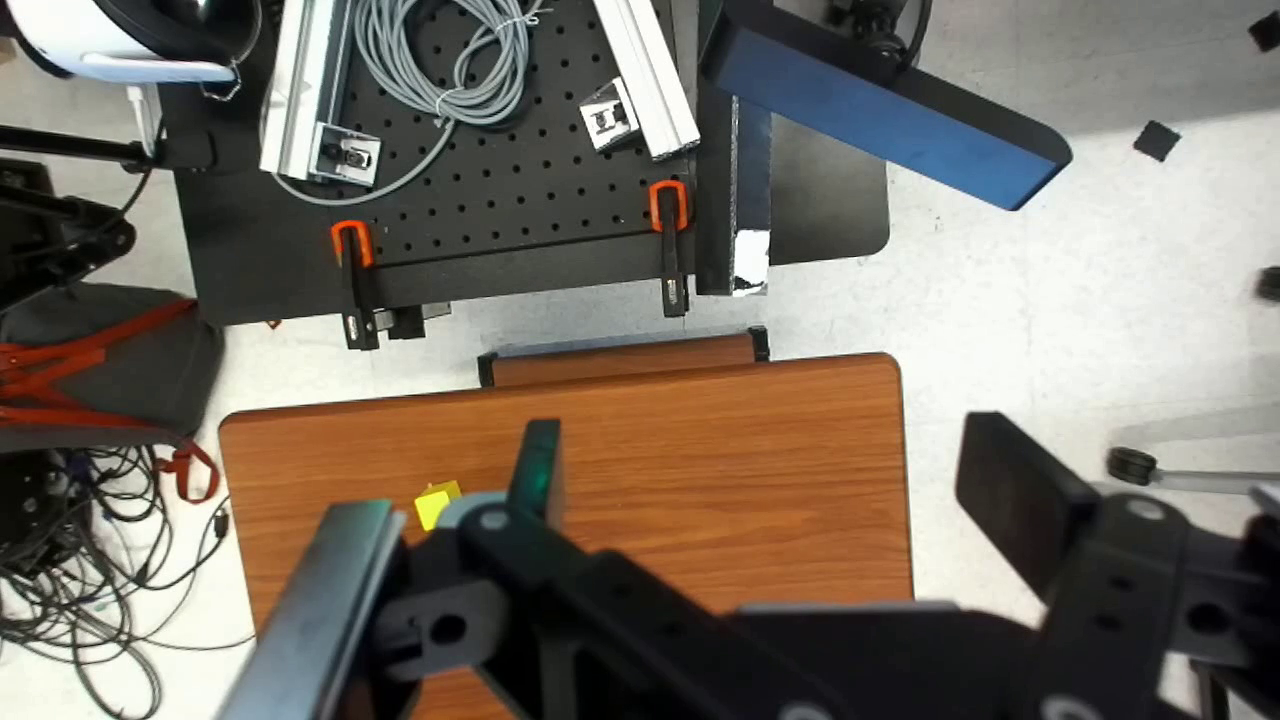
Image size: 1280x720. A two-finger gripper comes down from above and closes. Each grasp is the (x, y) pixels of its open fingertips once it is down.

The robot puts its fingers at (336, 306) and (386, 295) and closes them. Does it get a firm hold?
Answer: Yes

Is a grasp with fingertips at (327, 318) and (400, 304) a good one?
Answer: Yes

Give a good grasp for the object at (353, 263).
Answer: [[327, 305], [390, 265]]

